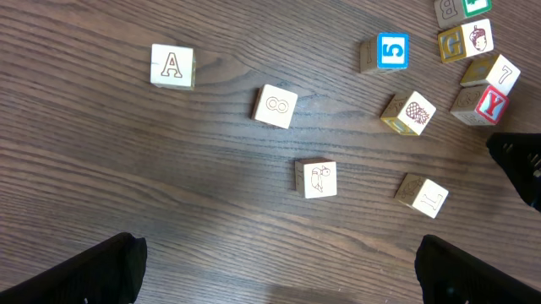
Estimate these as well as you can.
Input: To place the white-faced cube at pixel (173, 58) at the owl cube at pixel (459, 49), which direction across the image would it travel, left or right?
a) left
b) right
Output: b
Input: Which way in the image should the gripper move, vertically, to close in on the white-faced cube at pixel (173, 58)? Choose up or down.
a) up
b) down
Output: a
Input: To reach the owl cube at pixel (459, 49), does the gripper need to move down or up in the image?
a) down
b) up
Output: b
